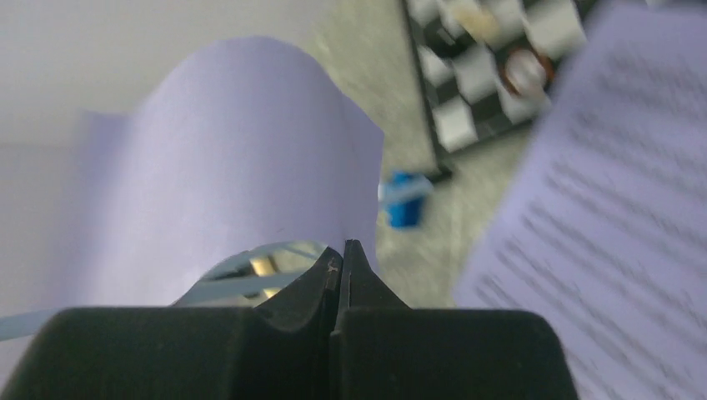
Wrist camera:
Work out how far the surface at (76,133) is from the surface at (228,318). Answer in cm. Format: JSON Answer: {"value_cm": 98.6}
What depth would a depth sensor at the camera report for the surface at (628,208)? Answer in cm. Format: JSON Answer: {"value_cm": 25.8}
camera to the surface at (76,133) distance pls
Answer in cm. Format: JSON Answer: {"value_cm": 78.9}
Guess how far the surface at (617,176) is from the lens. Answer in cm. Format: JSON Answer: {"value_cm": 26.2}
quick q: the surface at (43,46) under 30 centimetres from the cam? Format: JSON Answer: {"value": false}
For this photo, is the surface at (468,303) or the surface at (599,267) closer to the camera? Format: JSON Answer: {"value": "surface at (599,267)"}
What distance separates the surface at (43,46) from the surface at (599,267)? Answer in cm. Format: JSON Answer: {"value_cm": 77.1}
